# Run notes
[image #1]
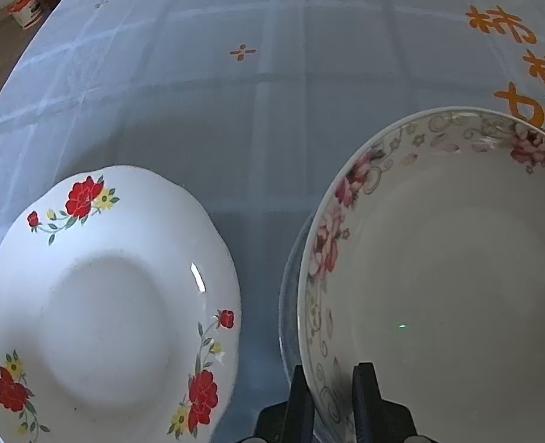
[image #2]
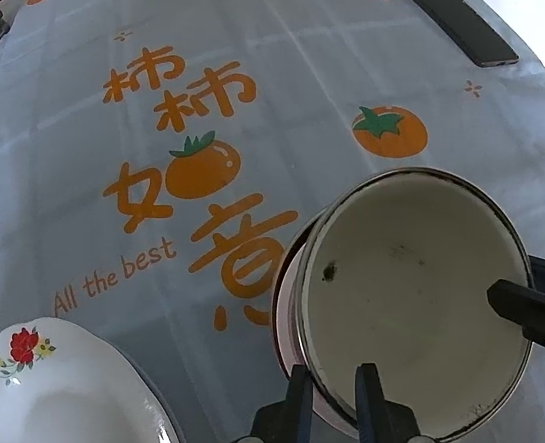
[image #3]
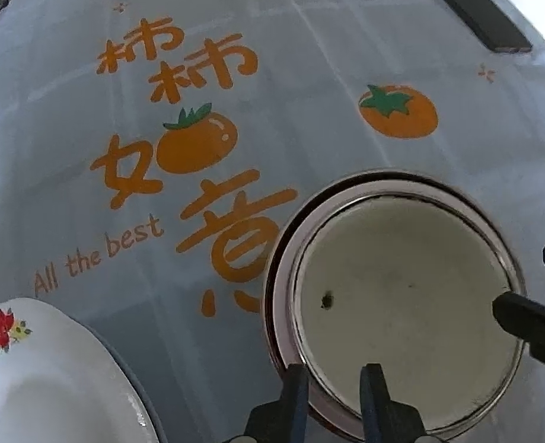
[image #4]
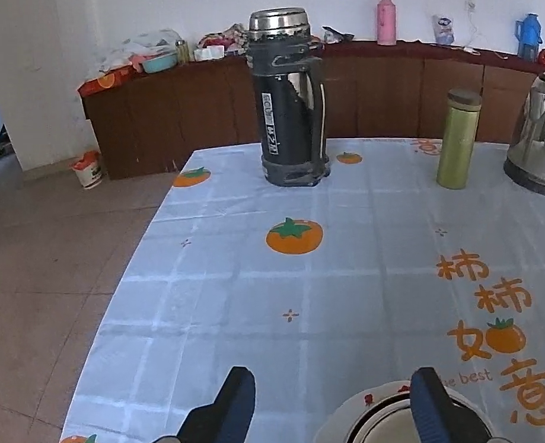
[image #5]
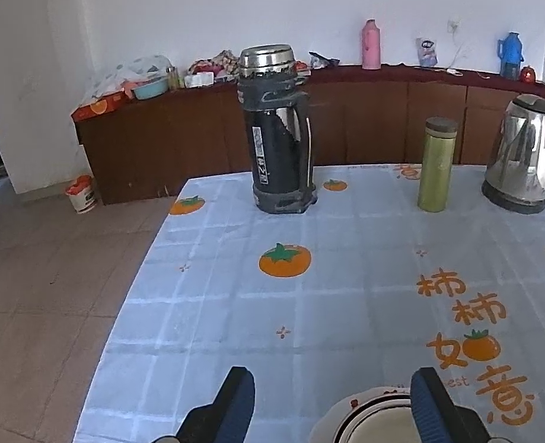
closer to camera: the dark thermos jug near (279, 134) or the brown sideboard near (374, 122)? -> the dark thermos jug
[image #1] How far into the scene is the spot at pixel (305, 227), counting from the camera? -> 19.8 cm
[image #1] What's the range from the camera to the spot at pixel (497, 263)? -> 14.3 cm
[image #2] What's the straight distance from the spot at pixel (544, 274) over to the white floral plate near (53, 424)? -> 29.0 cm
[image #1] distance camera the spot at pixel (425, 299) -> 13.9 cm
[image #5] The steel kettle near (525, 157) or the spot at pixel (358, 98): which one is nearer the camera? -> the steel kettle near (525, 157)
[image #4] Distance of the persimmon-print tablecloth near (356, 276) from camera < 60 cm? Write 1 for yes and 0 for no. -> 1
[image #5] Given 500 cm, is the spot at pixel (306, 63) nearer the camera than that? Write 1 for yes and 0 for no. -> 1
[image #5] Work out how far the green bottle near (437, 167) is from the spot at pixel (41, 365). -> 197.7 cm
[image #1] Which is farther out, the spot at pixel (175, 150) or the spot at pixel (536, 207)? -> the spot at pixel (175, 150)
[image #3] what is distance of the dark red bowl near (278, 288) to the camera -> 14.7 cm
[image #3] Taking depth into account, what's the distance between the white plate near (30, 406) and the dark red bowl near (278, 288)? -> 17.4 cm
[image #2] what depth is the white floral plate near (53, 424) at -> 18.0 cm
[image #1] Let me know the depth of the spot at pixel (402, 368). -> 13.1 cm
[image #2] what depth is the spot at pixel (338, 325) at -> 15.4 cm
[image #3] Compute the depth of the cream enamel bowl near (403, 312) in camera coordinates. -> 15.7 cm
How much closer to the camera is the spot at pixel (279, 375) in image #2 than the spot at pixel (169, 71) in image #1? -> 6.2 cm
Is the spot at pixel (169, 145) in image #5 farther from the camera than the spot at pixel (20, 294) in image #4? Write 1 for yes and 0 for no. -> 1
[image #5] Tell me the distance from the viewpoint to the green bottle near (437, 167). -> 64.5 cm
